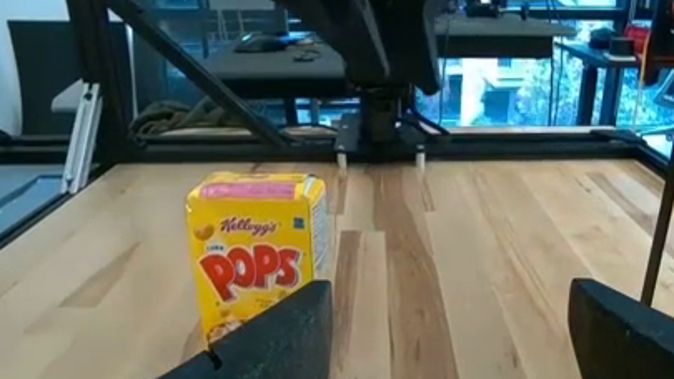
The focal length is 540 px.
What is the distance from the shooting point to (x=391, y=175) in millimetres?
704

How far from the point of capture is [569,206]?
22.92 inches

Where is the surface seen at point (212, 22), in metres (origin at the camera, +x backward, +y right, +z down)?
(-1.984, -0.428, -0.586)

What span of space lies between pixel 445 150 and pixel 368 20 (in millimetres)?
478

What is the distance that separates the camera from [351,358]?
36.6cm

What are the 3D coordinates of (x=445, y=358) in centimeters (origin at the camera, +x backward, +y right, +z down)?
(-35.9, 7.4, 11.5)

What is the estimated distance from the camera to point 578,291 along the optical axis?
0.096m

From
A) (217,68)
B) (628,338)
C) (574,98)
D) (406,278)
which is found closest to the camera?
(628,338)

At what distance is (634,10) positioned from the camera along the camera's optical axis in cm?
337.8

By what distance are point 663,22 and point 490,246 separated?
6.863ft

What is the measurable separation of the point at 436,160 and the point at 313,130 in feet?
0.687

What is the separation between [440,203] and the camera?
1.995 ft

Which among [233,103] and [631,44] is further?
[631,44]

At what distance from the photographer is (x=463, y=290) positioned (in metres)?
0.436

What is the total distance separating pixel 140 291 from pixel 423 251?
246 mm

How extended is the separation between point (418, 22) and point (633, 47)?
2372 mm

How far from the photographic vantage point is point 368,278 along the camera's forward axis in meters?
0.462

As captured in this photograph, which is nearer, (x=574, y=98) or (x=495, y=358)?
(x=495, y=358)

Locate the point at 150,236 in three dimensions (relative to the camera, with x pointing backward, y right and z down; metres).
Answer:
(-0.562, -0.182, 0.048)

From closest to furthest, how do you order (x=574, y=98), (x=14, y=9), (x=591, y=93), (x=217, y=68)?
1. (x=217, y=68)
2. (x=591, y=93)
3. (x=574, y=98)
4. (x=14, y=9)

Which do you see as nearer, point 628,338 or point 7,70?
point 628,338

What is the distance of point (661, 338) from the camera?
2.77 inches

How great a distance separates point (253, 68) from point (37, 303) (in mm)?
772
